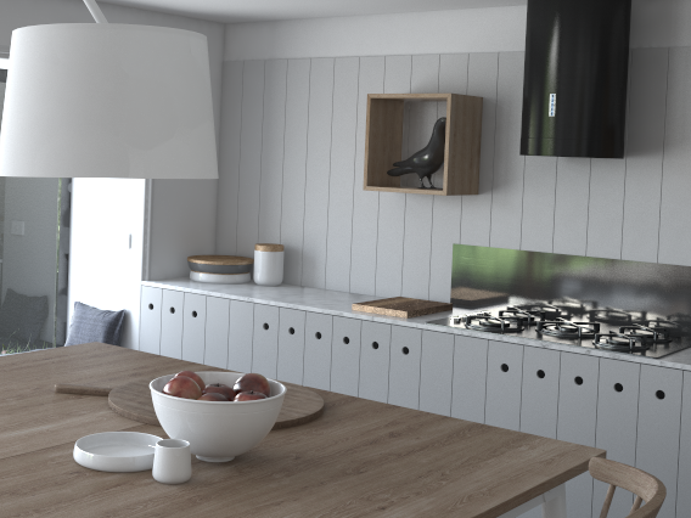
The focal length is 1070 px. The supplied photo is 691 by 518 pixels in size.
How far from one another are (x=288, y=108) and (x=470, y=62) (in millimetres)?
1079

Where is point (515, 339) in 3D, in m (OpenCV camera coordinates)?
(0.67, 0.32, 4.36)

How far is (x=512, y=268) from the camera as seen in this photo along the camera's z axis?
4.97 m

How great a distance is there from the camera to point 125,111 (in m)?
1.95

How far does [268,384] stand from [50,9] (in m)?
3.00

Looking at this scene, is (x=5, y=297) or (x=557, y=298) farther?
(x=5, y=297)

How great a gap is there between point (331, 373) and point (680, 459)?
153 cm

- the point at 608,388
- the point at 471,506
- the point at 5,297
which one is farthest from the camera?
the point at 5,297

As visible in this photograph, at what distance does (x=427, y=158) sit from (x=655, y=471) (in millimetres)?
1677

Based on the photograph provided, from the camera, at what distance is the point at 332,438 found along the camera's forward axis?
2.71 meters

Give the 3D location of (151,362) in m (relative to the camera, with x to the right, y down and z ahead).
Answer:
(-0.63, 0.34, 3.50)

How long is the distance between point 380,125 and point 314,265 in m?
0.90

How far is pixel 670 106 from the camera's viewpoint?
4525 millimetres

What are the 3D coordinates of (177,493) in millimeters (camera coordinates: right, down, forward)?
(-345, 480, 2220)

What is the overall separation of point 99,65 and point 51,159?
197 millimetres

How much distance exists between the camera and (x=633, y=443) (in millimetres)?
4117

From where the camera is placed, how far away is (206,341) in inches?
209

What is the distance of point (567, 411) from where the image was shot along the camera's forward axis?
167 inches

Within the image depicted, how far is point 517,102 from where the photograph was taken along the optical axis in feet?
16.1

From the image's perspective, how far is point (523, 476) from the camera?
2497 millimetres

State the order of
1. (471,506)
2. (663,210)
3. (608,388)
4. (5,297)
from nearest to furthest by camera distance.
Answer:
(471,506) → (608,388) → (663,210) → (5,297)

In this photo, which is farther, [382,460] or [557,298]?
[557,298]

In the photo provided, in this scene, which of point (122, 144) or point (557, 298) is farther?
point (557, 298)
